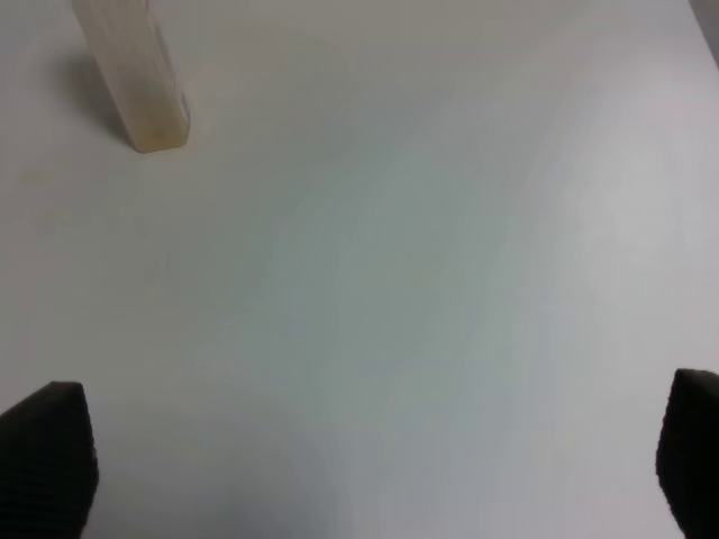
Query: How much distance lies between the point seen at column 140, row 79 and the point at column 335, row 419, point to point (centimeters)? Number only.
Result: 23.6
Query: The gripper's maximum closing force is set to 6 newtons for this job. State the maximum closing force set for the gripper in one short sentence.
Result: The maximum closing force is set to 6 newtons.
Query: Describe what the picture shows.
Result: A pale, mostly empty surface is seen from above, with a light tan block-like object near the top left and dark gripper fingers at the lower corners.
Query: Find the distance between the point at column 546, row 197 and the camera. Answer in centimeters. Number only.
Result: 46.5
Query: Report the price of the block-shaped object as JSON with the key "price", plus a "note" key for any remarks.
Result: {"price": null, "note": "The price can't be determined from the photo."}
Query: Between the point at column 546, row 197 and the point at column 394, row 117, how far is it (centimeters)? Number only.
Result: 12.5
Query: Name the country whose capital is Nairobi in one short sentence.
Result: Nairobi is the capital of Kenya.
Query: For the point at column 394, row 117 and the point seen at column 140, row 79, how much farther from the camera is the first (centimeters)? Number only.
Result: 8.5
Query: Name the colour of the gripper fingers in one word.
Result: Black
